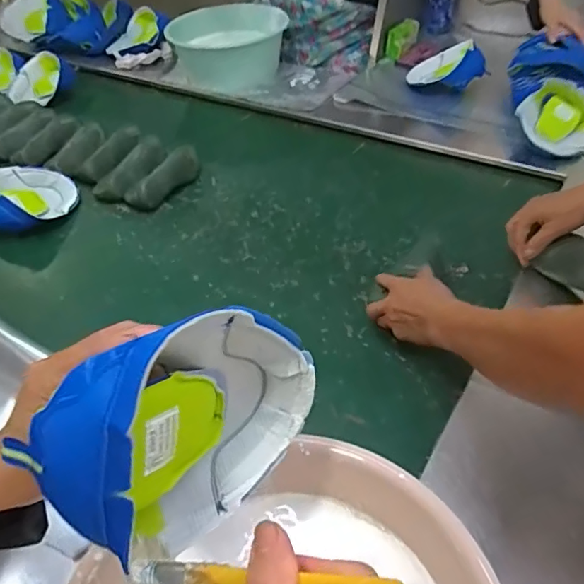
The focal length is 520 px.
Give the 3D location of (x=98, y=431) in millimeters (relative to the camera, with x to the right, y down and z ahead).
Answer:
(-93, 67, 249)

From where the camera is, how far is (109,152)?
1076mm

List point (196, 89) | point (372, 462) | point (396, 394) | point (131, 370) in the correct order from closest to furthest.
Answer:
1. point (131, 370)
2. point (372, 462)
3. point (396, 394)
4. point (196, 89)

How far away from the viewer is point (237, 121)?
1.313 meters

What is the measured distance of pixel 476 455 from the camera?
0.578 metres

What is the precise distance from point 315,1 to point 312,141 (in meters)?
0.501

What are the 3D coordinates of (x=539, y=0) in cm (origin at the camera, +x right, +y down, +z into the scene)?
(54.6, -64.5, 115.0)

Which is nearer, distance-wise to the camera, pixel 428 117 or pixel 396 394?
pixel 396 394

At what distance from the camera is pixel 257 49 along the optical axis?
1330 millimetres

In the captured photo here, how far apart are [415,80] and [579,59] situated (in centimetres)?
34.6

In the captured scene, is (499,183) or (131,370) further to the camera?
(499,183)

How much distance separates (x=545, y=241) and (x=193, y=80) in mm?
1041

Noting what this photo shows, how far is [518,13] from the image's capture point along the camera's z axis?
1.413m

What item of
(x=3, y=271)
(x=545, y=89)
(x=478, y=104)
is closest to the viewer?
(x=3, y=271)

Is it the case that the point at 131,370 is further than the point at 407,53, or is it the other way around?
the point at 407,53

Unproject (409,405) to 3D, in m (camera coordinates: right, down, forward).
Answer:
(0.147, 0.142, 0.650)

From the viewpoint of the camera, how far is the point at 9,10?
1.684 metres

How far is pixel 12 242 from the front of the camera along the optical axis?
3.059 ft

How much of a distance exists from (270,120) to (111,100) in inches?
19.37

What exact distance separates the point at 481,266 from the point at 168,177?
59.2 centimetres

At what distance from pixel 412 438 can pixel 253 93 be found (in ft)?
3.260

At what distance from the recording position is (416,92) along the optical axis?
1239 mm

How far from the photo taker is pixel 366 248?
886 millimetres
